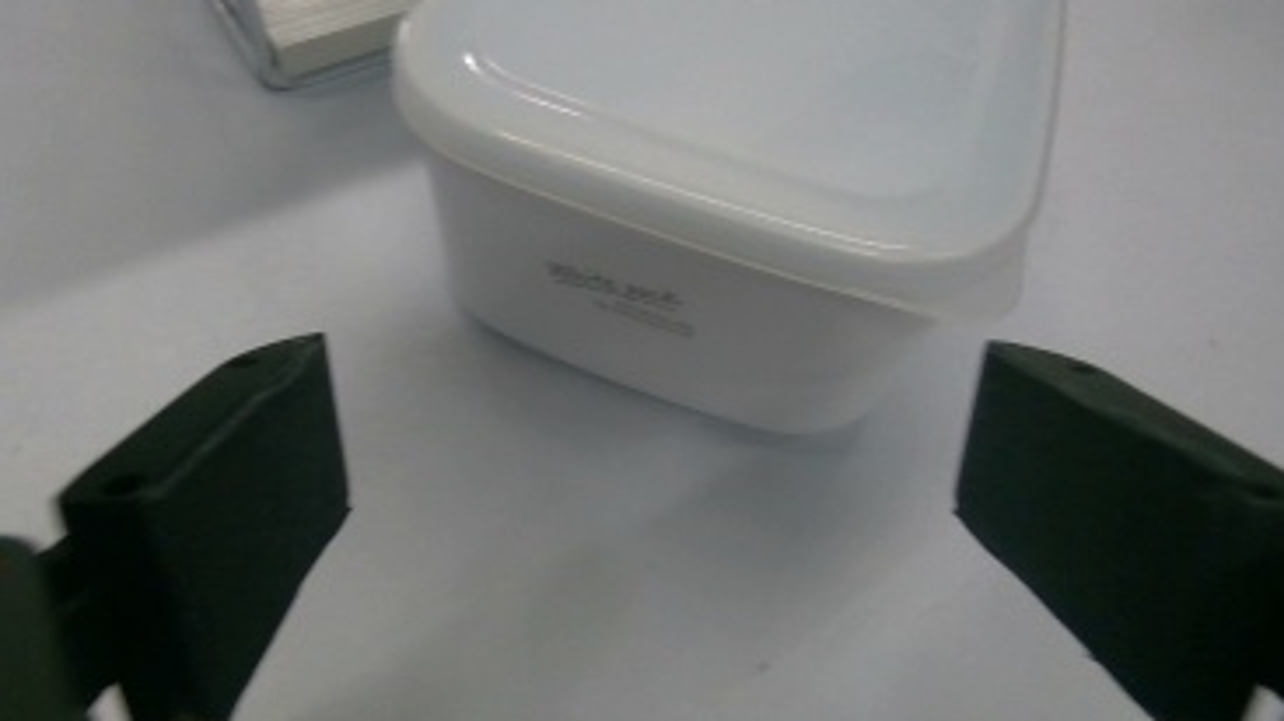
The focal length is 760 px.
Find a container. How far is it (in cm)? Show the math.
Location: (739, 155)
Edge pixels: (439, 204), (1033, 204)
Size in pixels = 1033 - 439 = 594 px
Real size ≈ 10.2 cm
Depth = focal length × real size / size in pixels = 760 × 10.2 / 594 = 13.1 cm
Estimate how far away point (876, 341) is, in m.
0.136
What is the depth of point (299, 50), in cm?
20.8
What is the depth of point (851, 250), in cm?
11.4
